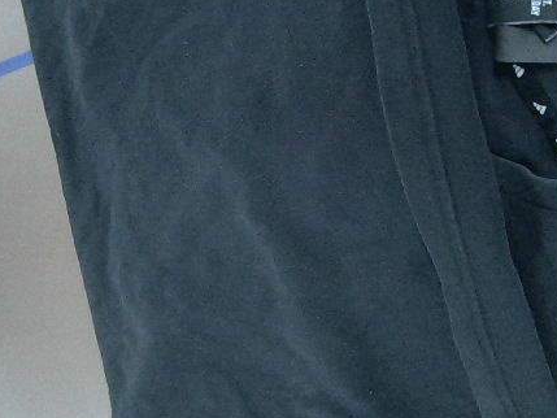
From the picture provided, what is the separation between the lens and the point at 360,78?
11.67 inches

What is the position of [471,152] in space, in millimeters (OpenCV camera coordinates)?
(85, -25, 258)

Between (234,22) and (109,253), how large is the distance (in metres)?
0.182

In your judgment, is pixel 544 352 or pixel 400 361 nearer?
pixel 544 352

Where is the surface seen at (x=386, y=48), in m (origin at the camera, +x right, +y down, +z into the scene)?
(0.048, -0.072, 0.264)

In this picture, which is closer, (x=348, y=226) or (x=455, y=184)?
(x=455, y=184)

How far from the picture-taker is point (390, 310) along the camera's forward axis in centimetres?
30.6

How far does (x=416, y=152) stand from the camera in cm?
26.3

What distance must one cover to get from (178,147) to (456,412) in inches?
8.51

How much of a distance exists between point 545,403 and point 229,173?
20.3 centimetres

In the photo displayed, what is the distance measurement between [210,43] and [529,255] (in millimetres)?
208

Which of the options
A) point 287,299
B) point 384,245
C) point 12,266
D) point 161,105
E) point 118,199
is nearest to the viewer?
point 384,245

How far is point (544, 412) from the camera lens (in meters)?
0.263

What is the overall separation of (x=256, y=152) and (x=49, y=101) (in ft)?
0.583

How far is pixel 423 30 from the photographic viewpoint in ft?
0.848

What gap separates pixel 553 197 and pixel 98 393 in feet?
1.135

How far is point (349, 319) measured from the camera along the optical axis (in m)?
0.319

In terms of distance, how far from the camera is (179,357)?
39.0 centimetres

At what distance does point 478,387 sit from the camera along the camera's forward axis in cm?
27.9

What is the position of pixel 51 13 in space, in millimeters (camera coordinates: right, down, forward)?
(-151, -130, 407)

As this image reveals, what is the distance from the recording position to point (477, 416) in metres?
0.288

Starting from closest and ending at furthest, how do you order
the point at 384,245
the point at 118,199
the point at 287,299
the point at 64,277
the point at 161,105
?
the point at 384,245, the point at 287,299, the point at 161,105, the point at 118,199, the point at 64,277

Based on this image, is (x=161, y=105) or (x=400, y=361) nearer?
(x=400, y=361)
